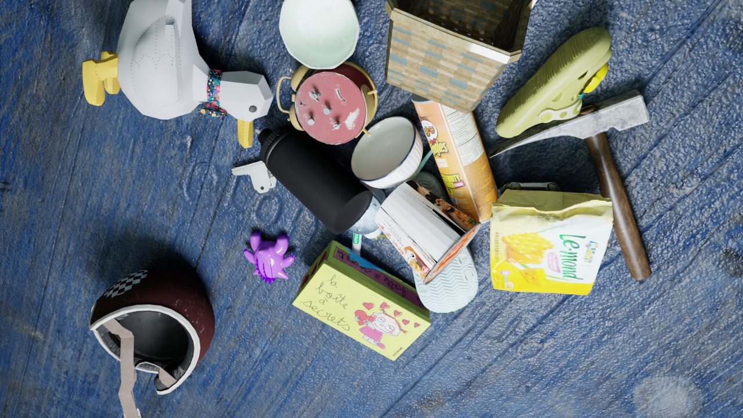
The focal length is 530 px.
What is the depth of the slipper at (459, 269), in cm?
88.6
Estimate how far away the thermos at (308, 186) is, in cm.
84.0
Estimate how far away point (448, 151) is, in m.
0.749
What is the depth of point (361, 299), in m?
0.911
